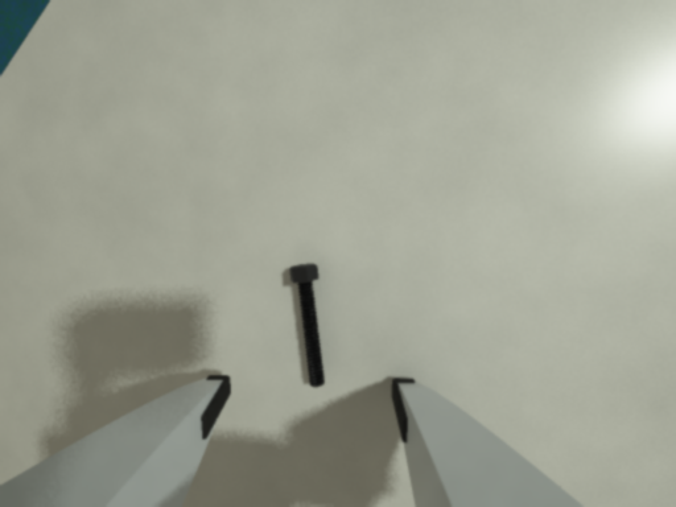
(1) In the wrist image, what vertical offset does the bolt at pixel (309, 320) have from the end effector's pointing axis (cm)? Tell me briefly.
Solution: About 2.4 cm up.
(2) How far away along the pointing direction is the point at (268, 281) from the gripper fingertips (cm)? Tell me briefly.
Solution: About 1.6 cm along the axis.
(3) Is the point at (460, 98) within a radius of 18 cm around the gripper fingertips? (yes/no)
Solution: Yes.
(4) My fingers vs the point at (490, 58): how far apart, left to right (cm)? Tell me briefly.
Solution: About 5.7 cm right.
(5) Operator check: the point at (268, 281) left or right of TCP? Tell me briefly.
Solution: left
